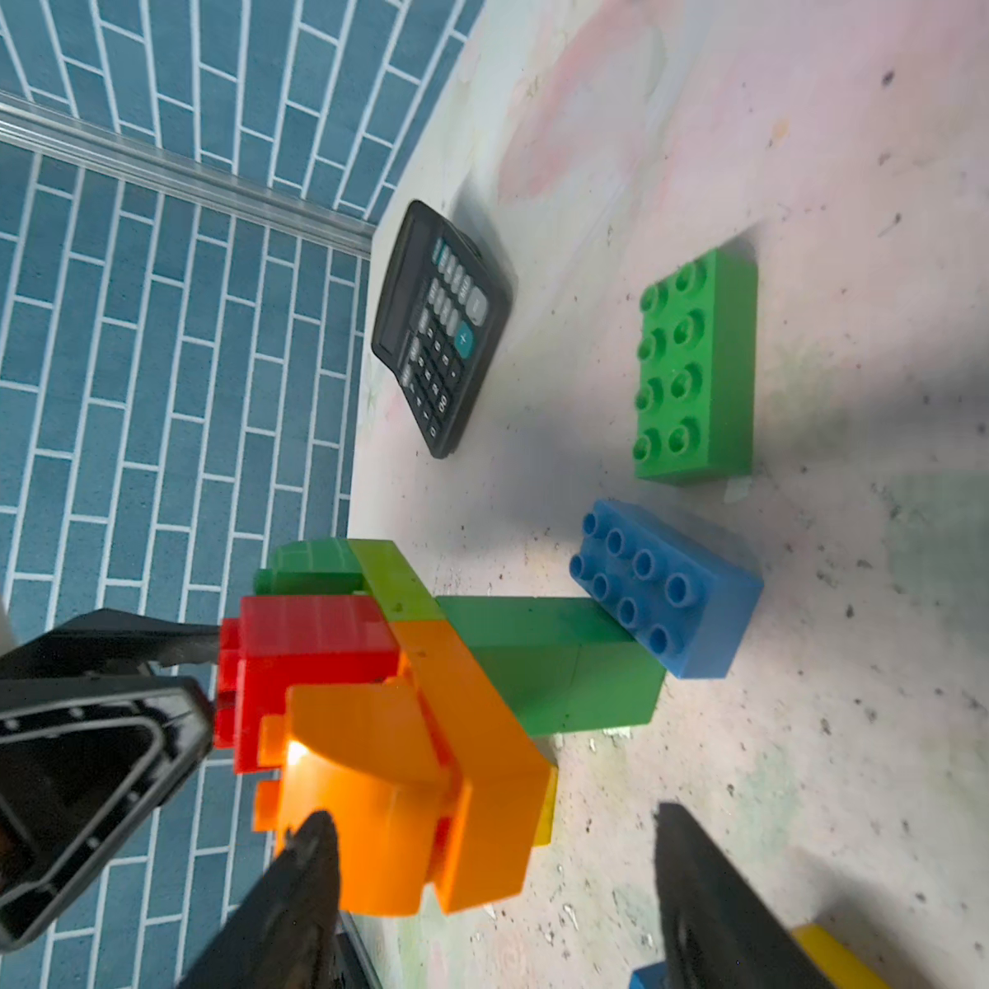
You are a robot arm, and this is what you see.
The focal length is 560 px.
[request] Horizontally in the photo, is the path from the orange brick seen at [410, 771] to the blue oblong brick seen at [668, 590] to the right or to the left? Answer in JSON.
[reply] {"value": "right"}
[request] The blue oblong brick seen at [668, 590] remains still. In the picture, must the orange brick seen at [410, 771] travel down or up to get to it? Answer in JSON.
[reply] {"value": "up"}
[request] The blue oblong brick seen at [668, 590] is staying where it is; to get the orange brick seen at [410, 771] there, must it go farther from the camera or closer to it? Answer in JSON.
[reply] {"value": "farther"}
